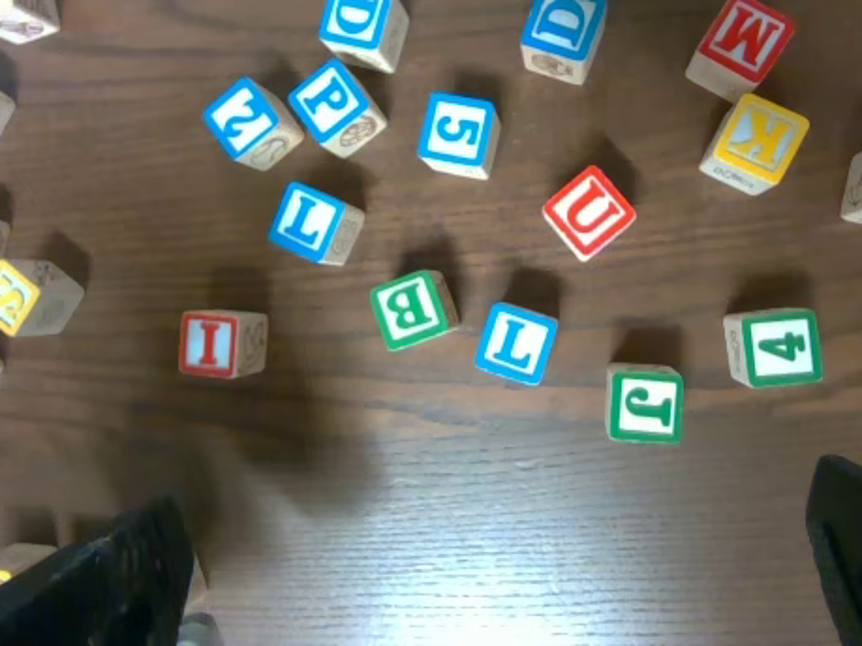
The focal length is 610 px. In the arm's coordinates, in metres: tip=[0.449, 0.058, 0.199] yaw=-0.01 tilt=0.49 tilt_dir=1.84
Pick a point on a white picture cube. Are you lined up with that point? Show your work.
White picture cube: pixel (365, 19)
Spot straight below the gripper: (541, 392)
Gap right in the picture: about -0.080 m
Gap up in the picture: about 0.173 m
Picture right, in the arm's axes = (cos(yaw), sin(yaw)) = (cos(-0.01), sin(-0.01)) = (1.000, -0.010)
Picture up, in the arm's axes = (-sin(yaw), cos(yaw)) = (0.010, 1.000)
Move = gap right * picture right + gap up * picture up = -0.080 * (1.000, -0.010) + 0.173 * (0.010, 1.000) = (-0.078, 0.174) m
New position = tip + move = (0.449, 0.058) + (-0.078, 0.174) = (0.371, 0.232) m
Length of the move = sqrt((-0.078)^2 + 0.174^2) = 0.191 m
Lined up (within 0.02 m)? 0.191 >= 0.02, so no
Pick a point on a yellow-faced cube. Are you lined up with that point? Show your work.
Yellow-faced cube: pixel (761, 132)
Spot straight below the gripper: (541, 392)
Gap right in the picture: about 0.094 m
Gap up in the picture: about 0.114 m
Picture right, in the arm's axes = (cos(yaw), sin(yaw)) = (cos(-0.01), sin(-0.01)) = (1.000, -0.010)
Picture up, in the arm's axes = (-sin(yaw), cos(yaw)) = (0.010, 1.000)
Move = gap right * picture right + gap up * picture up = 0.094 * (1.000, -0.010) + 0.114 * (0.010, 1.000) = (0.095, 0.113) m
New position = tip + move = (0.449, 0.058) + (0.095, 0.113) = (0.544, 0.171) m
Length of the move = sqrt(0.095^2 + 0.113^2) = 0.148 m
Lined up (within 0.02 m)? 0.148 >= 0.02, so no
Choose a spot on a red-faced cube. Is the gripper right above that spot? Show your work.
Red-faced cube: pixel (586, 213)
Spot straight below the gripper: (541, 392)
Gap right in the picture: about 0.021 m
Gap up in the picture: about 0.081 m
Picture right, in the arm's axes = (cos(yaw), sin(yaw)) = (cos(-0.01), sin(-0.01)) = (1.000, -0.010)
Picture up, in the arm's axes = (-sin(yaw), cos(yaw)) = (0.010, 1.000)
Move = gap right * picture right + gap up * picture up = 0.021 * (1.000, -0.010) + 0.081 * (0.010, 1.000) = (0.022, 0.081) m
New position = tip + move = (0.449, 0.058) + (0.022, 0.081) = (0.471, 0.139) m
Length of the move = sqrt(0.022^2 + 0.081^2) = 0.084 m
Lined up (within 0.02 m)? 0.084 >= 0.02, so no
